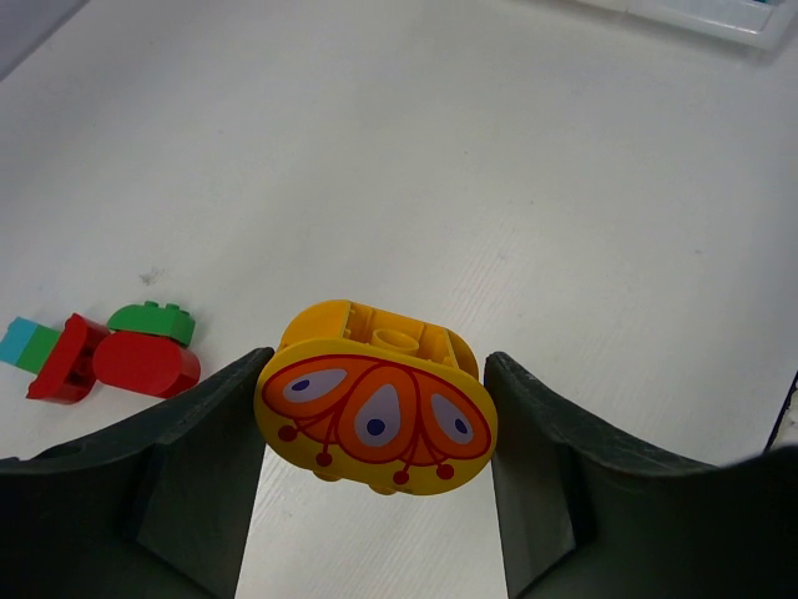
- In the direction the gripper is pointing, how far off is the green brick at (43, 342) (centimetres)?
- 10.9 centimetres
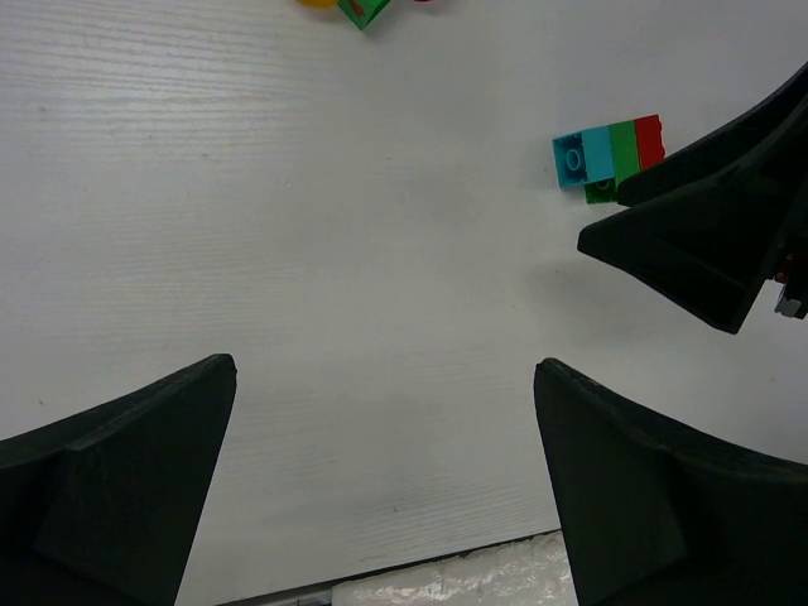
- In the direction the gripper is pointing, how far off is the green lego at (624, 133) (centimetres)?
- 19.2 centimetres
